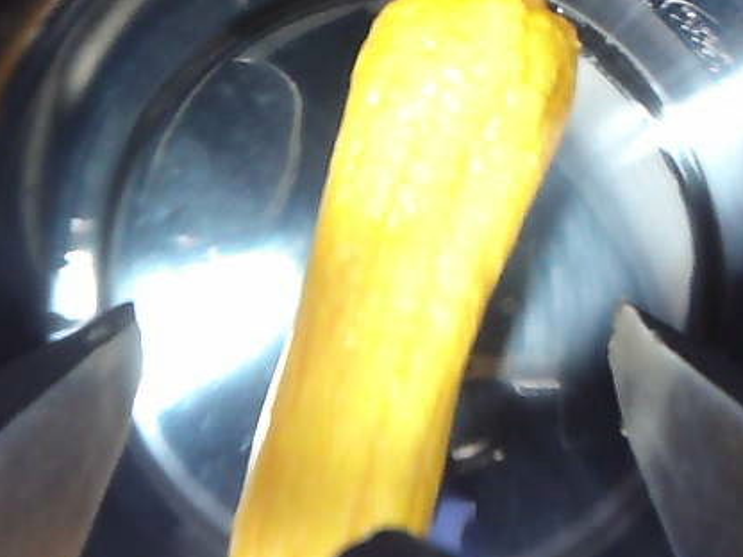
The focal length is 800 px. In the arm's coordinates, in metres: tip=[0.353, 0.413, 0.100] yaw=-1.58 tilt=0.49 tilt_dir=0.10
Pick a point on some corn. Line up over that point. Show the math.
Corn: pixel (461, 90)
Spot straight below the gripper: (377, 322)
Error right in the image: about 0.014 m
Error up in the image: about 0.038 m
Image right, in the arm's axes = (cos(yaw), sin(yaw)) = (cos(-1.58), sin(-1.58)) = (-0.009, -1.000)
Image up, in the arm's axes = (-sin(yaw), cos(yaw)) = (1.000, -0.009)
Move = error right * image right + error up * image up = 0.014 * (-0.009, -1.000) + 0.038 * (1.000, -0.009) = (0.038, -0.014) m
Goal = tip + move = (0.353, 0.413) + (0.038, -0.014) = (0.391, 0.399) m
Length of the move = sqrt(0.038^2 + (-0.014)^2) = 0.040 m
Lined up to begin with (within 0.02 m)? 0.040 >= 0.02, so no
